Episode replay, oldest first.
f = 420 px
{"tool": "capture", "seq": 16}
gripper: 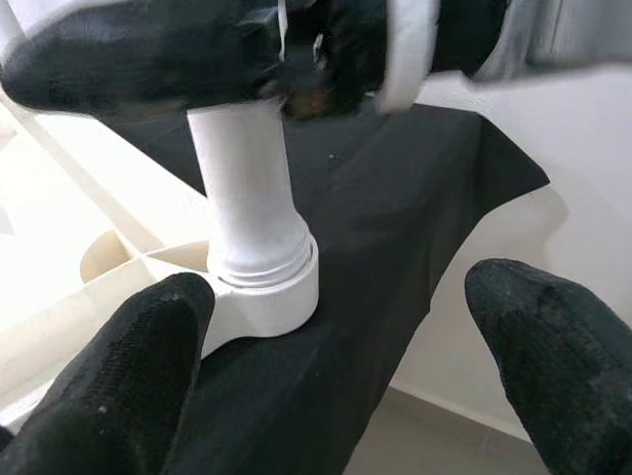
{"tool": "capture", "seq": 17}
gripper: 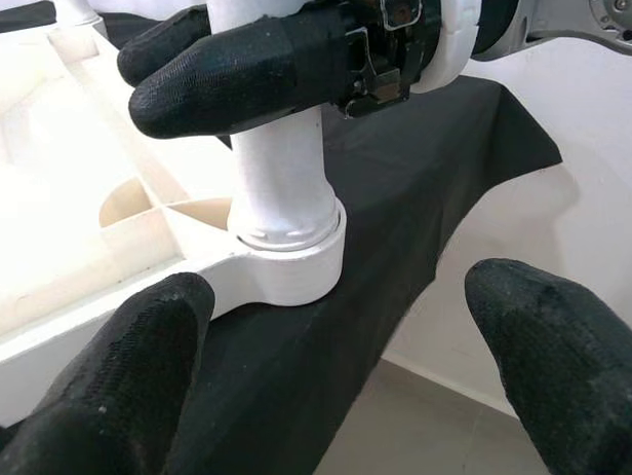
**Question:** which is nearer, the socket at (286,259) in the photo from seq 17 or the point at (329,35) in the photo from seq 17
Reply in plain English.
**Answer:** Out of the socket at (286,259) in the photo from seq 17 and the point at (329,35) in the photo from seq 17, closest to the camera is the point at (329,35) in the photo from seq 17.

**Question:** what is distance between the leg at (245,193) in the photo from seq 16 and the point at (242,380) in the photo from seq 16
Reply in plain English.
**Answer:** The estimated distance from the point at (242,380) in the photo from seq 16 to the leg at (245,193) in the photo from seq 16 is 0.100 m.

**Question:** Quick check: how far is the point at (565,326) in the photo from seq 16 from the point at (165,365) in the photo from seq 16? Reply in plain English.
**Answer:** In the real scene, the point at (565,326) in the photo from seq 16 and the point at (165,365) in the photo from seq 16 are separated by 0.069 m, point to point.

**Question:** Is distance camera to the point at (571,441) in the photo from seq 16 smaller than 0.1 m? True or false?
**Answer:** True

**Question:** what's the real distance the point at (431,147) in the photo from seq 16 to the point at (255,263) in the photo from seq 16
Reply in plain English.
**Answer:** The point at (431,147) in the photo from seq 16 and the point at (255,263) in the photo from seq 16 sit about 0.270 m from each other.

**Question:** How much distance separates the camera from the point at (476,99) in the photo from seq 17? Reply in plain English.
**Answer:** The point at (476,99) in the photo from seq 17 is at a depth of 0.443 m.

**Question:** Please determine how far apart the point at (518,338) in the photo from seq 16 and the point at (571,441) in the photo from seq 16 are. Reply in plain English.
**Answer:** Between the point at (518,338) in the photo from seq 16 and the point at (571,441) in the photo from seq 16, the distance is 0.019 m.

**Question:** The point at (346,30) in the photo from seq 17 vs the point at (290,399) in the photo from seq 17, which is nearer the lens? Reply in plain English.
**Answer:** Of the point at (346,30) in the photo from seq 17 and the point at (290,399) in the photo from seq 17, the camera is closer to the point at (346,30) in the photo from seq 17.

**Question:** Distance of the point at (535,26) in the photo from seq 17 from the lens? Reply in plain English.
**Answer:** The photo places the point at (535,26) in the photo from seq 17 at a depth of 0.161 m.

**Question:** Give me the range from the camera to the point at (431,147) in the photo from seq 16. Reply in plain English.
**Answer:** Measured from the camera, the point at (431,147) in the photo from seq 16 is 0.414 m away.

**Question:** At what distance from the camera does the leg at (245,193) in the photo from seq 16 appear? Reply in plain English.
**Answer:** The camera sees the leg at (245,193) in the photo from seq 16 at a depth of 0.186 m.

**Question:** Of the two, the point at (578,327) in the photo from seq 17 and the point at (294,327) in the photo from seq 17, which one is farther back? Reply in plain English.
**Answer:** When the point at (578,327) in the photo from seq 17 and the point at (294,327) in the photo from seq 17 are compared by camera distance, the farther is the point at (294,327) in the photo from seq 17.

